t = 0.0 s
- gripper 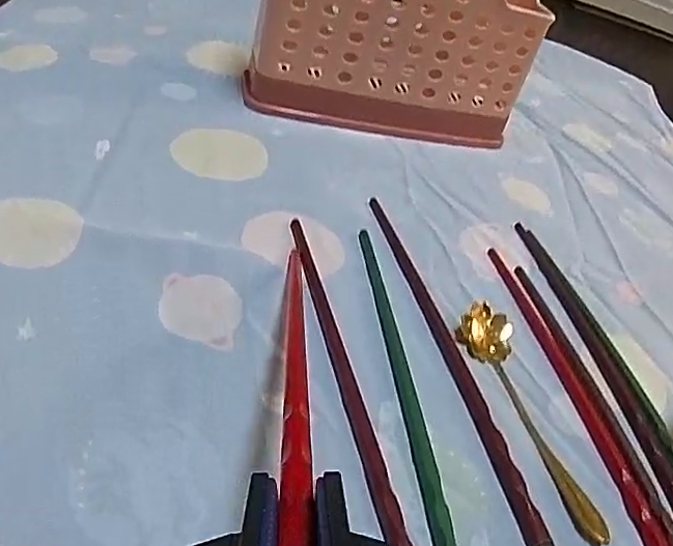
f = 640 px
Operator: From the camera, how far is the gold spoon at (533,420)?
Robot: 0.252 meters
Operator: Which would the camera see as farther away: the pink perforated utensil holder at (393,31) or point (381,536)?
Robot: the pink perforated utensil holder at (393,31)
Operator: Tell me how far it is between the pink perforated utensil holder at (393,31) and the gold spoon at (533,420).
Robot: 0.243 meters
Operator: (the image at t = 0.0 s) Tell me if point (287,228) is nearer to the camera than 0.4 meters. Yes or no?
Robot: yes
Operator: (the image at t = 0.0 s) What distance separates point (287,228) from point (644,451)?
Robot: 0.196 meters
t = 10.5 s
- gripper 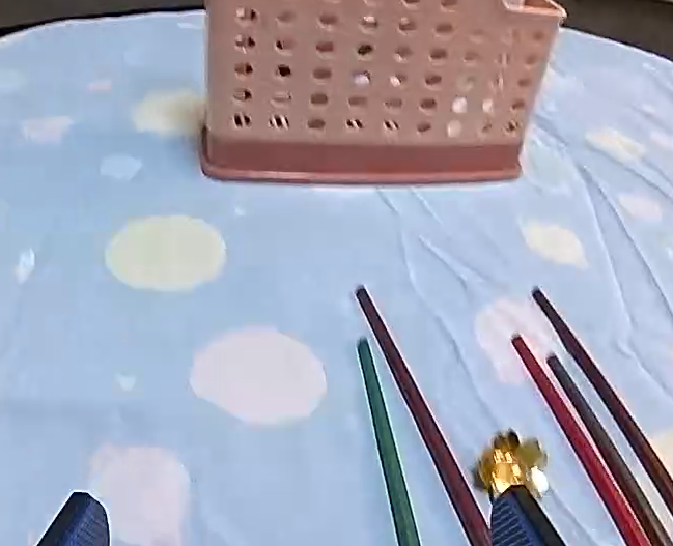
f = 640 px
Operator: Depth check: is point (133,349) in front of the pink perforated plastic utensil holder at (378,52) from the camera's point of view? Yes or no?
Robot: yes
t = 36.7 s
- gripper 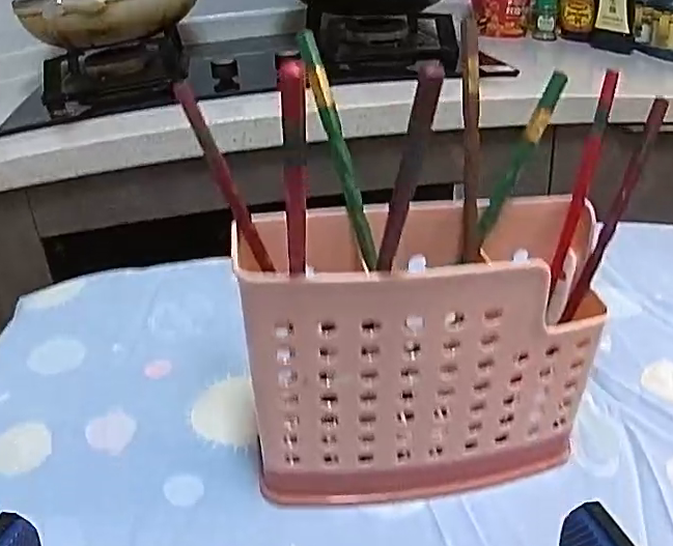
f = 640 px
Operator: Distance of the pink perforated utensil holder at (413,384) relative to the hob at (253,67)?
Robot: 0.775 meters
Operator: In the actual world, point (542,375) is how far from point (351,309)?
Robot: 0.117 meters
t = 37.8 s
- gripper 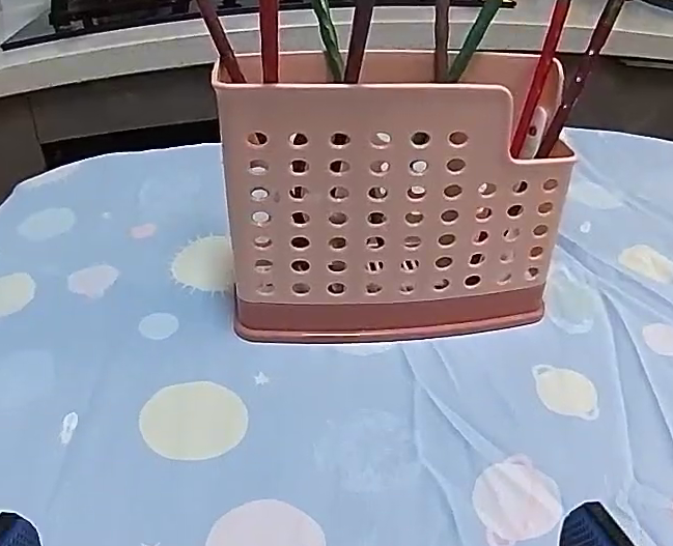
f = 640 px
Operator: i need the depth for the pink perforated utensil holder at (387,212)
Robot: 0.313 meters
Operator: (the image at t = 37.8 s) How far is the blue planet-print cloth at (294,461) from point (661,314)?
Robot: 0.255 meters
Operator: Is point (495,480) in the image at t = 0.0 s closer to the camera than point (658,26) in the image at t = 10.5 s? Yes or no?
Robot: yes
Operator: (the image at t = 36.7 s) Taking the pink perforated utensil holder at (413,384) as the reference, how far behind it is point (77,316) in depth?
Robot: 0.196 meters
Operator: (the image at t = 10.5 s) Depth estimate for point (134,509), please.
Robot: 0.182 meters
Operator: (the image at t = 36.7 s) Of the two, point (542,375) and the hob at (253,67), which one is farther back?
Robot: the hob at (253,67)
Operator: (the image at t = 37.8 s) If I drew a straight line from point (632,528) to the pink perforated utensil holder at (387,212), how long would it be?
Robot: 0.189 meters
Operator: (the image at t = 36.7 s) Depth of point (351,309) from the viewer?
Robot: 0.270 meters
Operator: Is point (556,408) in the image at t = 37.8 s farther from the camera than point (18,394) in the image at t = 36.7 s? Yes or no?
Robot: no
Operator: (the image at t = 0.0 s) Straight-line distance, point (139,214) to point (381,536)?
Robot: 0.182 meters
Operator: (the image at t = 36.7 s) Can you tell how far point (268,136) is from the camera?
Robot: 0.762 meters
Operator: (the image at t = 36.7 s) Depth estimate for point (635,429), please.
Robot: 0.370 meters
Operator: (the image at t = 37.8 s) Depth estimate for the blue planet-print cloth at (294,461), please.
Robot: 0.281 meters
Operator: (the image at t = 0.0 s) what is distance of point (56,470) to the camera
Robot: 0.185 meters
